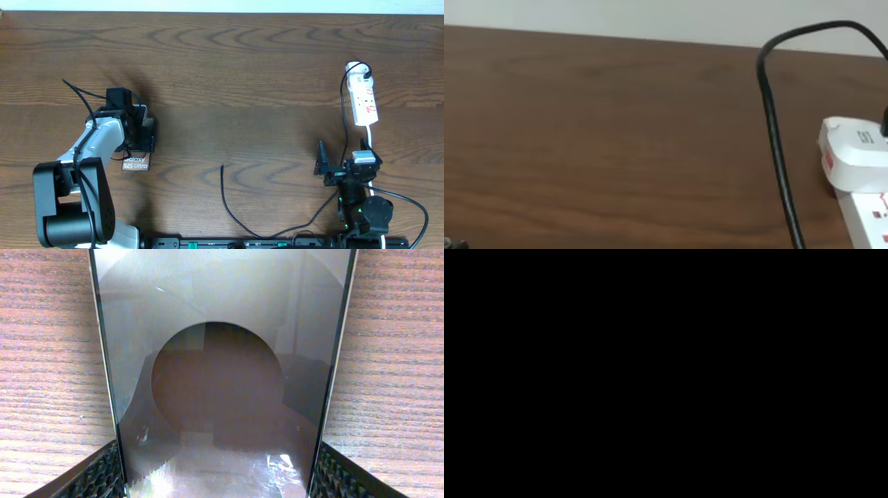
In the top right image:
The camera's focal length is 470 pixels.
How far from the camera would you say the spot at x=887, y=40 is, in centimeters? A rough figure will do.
about 57 cm

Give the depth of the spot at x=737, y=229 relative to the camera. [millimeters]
about 327 mm

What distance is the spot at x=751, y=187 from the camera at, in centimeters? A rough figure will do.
about 36 cm

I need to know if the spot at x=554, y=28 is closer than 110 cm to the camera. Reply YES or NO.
YES

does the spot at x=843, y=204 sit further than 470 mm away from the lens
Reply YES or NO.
NO

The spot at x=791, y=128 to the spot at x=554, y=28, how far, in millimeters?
about 344 mm

